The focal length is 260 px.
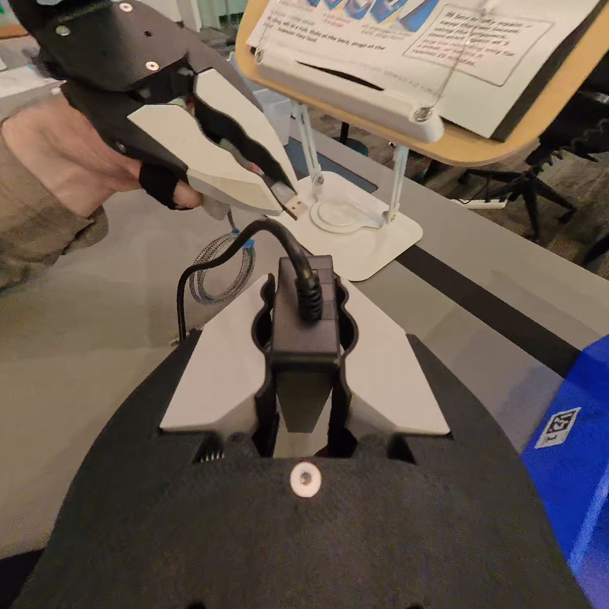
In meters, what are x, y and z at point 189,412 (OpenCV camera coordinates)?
(-0.029, 0.028, 0.066)

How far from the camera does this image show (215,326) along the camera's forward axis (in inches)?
3.75

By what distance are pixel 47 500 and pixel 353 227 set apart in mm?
426

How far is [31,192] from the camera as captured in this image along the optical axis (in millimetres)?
204

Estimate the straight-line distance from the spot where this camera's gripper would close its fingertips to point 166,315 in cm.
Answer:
22.1

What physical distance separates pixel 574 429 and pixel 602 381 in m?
0.051

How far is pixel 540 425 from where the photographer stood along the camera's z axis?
9.17 inches

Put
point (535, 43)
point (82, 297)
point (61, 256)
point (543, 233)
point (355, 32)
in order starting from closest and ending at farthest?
point (535, 43), point (355, 32), point (82, 297), point (61, 256), point (543, 233)

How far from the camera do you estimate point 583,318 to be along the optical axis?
307 millimetres

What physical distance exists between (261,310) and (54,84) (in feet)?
4.171

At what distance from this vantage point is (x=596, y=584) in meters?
0.181

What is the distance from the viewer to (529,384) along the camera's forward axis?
0.860 feet

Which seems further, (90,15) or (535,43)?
(535,43)

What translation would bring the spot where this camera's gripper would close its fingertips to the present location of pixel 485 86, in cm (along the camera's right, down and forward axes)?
(12.8, -14.0, 2.9)

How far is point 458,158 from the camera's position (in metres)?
0.206

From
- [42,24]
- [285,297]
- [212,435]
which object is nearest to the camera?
[212,435]

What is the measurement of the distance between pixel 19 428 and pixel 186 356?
0.924ft

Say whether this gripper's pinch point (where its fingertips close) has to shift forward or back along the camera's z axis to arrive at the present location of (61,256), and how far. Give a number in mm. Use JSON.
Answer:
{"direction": "forward", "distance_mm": 195}

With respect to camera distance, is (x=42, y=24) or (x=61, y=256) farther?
(x=61, y=256)

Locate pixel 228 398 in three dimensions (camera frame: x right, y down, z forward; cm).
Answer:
(-2.1, 2.5, 6.9)

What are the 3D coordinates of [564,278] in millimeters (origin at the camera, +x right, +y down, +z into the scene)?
(348, -34, 342)

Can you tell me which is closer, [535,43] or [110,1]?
[110,1]

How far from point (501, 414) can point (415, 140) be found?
0.869 feet

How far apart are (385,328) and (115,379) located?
0.282 meters

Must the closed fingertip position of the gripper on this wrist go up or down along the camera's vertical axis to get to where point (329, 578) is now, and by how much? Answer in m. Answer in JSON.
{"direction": "down", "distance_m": 0.056}

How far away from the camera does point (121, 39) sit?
0.467 ft

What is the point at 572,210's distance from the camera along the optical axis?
1.483 metres
